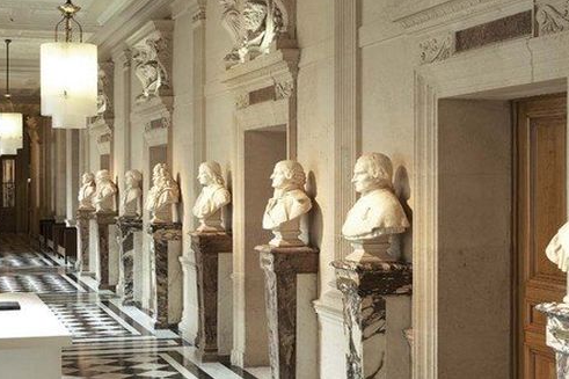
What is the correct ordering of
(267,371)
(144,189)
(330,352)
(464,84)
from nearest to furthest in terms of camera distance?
(464,84), (330,352), (267,371), (144,189)

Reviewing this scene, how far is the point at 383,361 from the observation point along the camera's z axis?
7.04m

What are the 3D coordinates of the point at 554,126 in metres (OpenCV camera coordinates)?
(1.62, -0.37, 6.36)

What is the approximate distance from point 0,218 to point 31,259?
1321 cm

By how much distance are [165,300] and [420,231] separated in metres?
7.29

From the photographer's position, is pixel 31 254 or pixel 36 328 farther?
pixel 31 254

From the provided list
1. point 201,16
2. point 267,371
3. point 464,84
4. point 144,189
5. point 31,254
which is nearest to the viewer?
point 464,84

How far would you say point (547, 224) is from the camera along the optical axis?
21.0 feet

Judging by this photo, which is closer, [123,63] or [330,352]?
[330,352]

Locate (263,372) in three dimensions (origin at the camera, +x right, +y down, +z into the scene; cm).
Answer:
(-20, 178, 1039)

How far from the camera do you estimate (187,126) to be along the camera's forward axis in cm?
1335

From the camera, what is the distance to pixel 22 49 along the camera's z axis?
21216mm

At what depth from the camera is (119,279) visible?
672 inches

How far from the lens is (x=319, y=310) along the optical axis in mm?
8648

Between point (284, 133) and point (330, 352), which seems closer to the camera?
point (330, 352)

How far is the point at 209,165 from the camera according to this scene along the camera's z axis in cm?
1143

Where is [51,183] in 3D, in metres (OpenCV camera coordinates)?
(-7.06, -0.18, 32.38)

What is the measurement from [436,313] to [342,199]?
1.74 m

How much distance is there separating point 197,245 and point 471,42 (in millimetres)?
5813

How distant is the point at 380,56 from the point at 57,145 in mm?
23066

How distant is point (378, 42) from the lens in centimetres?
754

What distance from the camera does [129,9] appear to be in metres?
15.2

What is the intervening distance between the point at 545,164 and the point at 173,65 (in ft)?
27.7
